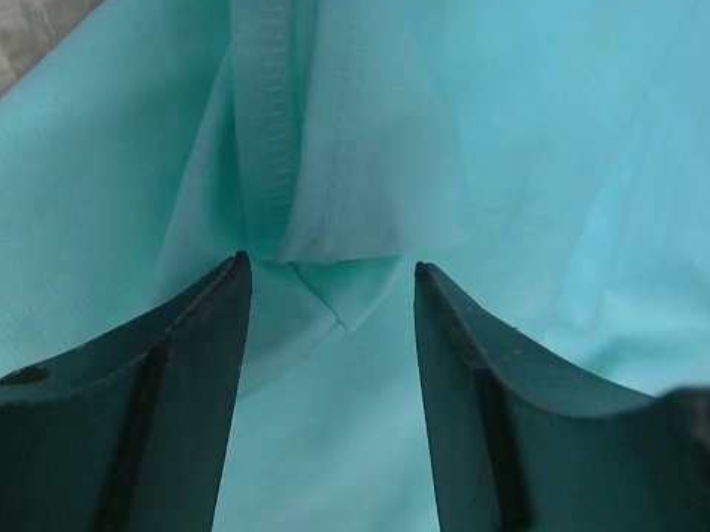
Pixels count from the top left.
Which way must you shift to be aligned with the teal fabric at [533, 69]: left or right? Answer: right
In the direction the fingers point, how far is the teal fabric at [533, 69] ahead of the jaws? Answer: ~0.09m
